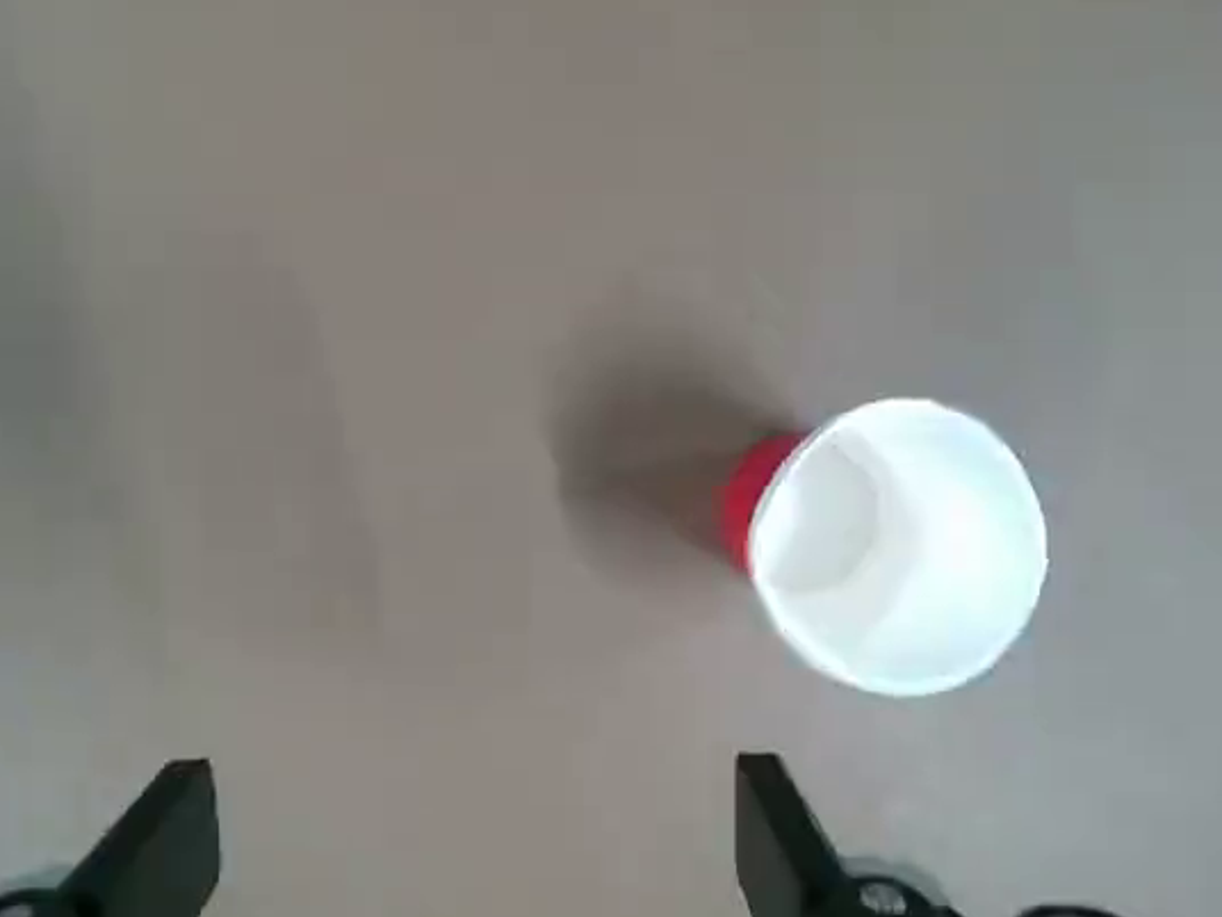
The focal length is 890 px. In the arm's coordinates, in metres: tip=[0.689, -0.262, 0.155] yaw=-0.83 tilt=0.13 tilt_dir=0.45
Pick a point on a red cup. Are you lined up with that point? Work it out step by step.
Red cup: at (735, 516)
Going straight down, the gripper lands at: (493, 618)
Gap right in the picture ≈ 0.076 m
Gap up in the picture ≈ 0.035 m
Picture right, in the arm's axes = (cos(yaw), sin(yaw)) = (cos(-0.83), sin(-0.83)) = (0.675, -0.738)
Picture up, in the arm's axes = (-sin(yaw), cos(yaw)) = (0.738, 0.675)
Move = gap right × picture right + gap up × picture up = 0.076 × (0.675, -0.738) + 0.035 × (0.738, 0.675) = (0.077, -0.032) m
New position = tip + move = (0.689, -0.262) + (0.077, -0.032) = (0.766, -0.294) m
Distance to move = √(0.077² + (-0.032)²) = 0.083 m
Lined up (within 0.02 m)? 0.083 ≥ 0.02, so no
